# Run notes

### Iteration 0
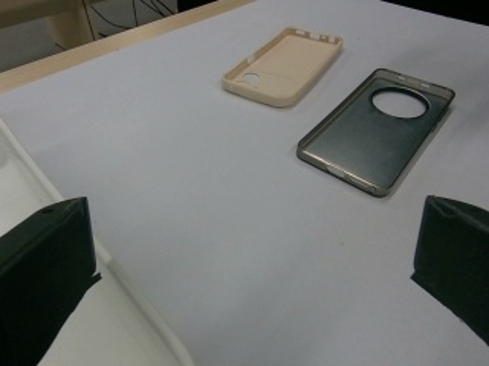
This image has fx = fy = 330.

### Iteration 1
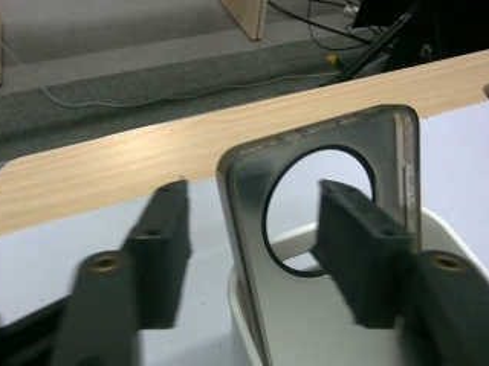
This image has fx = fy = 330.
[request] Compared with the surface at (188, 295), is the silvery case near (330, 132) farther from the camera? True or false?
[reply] false
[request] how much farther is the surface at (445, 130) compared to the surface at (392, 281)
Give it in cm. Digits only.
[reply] 25.6
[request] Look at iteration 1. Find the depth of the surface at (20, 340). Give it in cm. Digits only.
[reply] 5.7
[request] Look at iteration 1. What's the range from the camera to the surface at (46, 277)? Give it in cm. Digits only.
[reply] 21.0
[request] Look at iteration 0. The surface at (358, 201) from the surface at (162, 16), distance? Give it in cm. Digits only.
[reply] 194.6
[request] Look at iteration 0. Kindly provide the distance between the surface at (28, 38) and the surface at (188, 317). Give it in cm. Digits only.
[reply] 243.9
